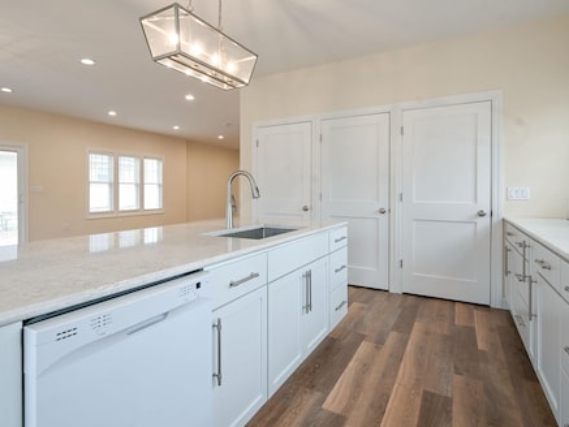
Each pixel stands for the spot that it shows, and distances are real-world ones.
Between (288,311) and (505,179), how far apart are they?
2.52m

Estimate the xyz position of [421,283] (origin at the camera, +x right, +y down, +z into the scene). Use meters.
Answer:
(1.37, 0.70, 3.60)

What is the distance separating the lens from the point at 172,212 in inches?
344

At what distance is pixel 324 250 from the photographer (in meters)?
2.45

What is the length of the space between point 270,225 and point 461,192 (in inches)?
78.6

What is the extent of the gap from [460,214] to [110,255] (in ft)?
10.4

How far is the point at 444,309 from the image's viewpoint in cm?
328

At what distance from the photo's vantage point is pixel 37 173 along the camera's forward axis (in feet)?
18.9

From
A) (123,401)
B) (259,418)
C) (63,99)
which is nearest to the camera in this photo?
(123,401)

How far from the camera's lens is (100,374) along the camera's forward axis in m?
0.85

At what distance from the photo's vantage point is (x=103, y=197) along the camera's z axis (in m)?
7.05

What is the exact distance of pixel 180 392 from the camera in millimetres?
1118

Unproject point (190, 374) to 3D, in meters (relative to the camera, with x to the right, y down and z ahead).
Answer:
(-0.33, 0.55, 1.16)

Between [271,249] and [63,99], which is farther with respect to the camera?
[63,99]

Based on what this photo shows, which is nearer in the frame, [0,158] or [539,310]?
[539,310]

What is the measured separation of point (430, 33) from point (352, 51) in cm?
76

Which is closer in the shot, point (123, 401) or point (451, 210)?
point (123, 401)

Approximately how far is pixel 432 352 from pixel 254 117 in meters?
3.31

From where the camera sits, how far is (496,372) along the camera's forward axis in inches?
86.4

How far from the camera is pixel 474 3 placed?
2704 millimetres

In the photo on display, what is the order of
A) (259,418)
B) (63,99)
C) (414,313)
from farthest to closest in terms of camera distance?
(63,99) → (414,313) → (259,418)

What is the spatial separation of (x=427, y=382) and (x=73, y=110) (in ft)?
21.5

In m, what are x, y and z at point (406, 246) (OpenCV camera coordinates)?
(1.25, 0.33, 3.64)
